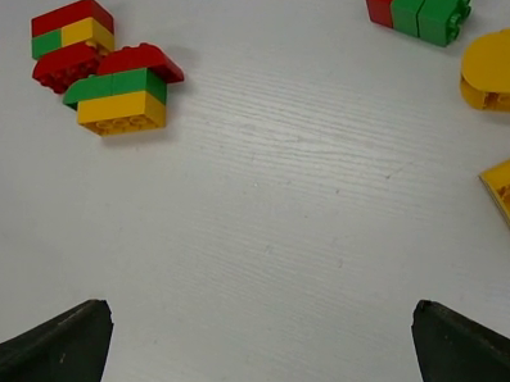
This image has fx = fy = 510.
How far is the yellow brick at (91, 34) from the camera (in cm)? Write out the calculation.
Real span ≈ 4.2 cm
Opposite edges: (62, 29), (114, 38)
Apparent span = √((114 - 62)² + (38 - 29)²) = 53 px
Depth = focal length · real span / apparent span = 510 · 4.2 / 53 = 40.4 cm
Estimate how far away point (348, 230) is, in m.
0.349
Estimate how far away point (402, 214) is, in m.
0.338
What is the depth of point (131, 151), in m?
0.420
